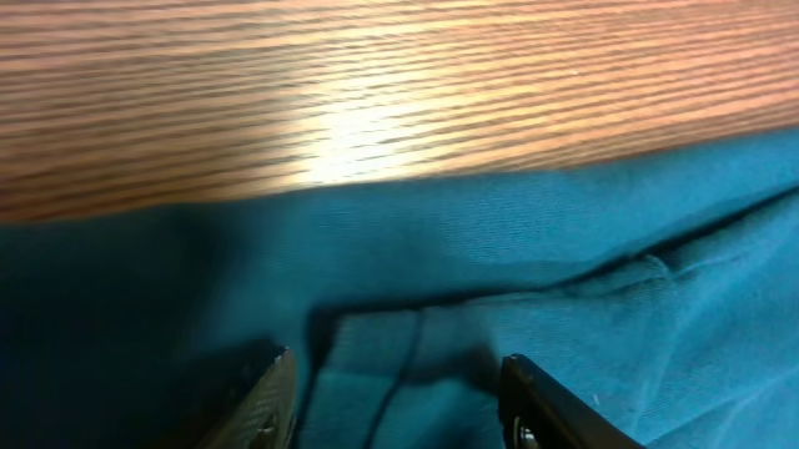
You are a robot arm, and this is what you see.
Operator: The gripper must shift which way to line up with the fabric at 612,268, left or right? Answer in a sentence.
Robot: From the hand's current position, the fabric at 612,268 is to the right.
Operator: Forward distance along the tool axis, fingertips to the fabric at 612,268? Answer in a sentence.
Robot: In the pointing direction, the distance still to close between the jaws and the fabric at 612,268 is 0.057 metres.
